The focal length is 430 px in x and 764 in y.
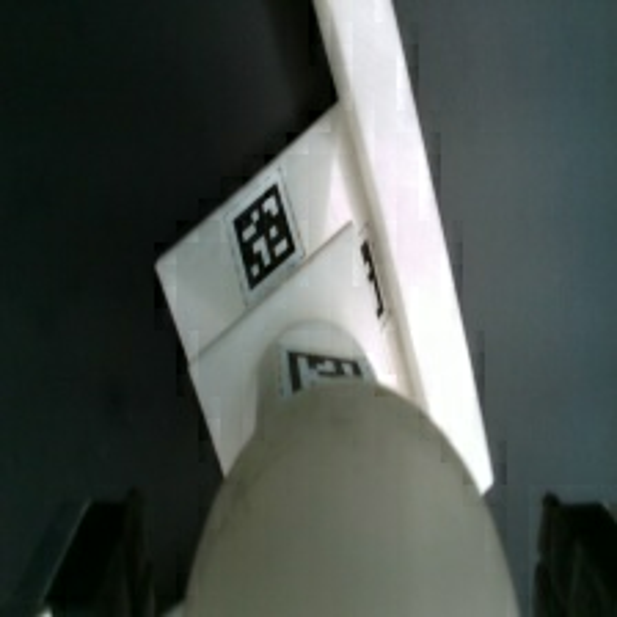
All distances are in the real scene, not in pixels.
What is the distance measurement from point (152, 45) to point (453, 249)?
0.14 metres

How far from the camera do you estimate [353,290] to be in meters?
0.13

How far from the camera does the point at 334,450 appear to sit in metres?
0.07

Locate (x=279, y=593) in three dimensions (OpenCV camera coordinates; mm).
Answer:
(-5, 24, 65)

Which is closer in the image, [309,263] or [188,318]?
[309,263]

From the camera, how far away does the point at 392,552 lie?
6.6 centimetres

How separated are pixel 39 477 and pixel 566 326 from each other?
0.25 metres

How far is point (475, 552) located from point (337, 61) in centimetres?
12.6

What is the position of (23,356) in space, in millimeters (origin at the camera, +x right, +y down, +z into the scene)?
(-123, 13, 186)

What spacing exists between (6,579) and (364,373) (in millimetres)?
182

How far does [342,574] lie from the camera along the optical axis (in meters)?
0.06

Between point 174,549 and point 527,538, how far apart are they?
182 millimetres

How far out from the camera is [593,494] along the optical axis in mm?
236

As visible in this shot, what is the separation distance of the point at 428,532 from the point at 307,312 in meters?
0.07

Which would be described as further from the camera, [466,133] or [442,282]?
[466,133]

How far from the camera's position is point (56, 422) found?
0.629 feet

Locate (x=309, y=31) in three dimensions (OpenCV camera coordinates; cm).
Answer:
(-0.1, -6.4, 18.3)

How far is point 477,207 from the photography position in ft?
0.67

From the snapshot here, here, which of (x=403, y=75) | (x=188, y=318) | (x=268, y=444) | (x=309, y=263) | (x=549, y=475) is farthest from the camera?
(x=549, y=475)

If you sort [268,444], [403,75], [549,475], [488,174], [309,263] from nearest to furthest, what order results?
[268,444] → [309,263] → [403,75] → [488,174] → [549,475]

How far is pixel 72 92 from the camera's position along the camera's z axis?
17.5cm

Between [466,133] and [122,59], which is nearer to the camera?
[122,59]

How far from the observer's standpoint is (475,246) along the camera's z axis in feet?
0.68
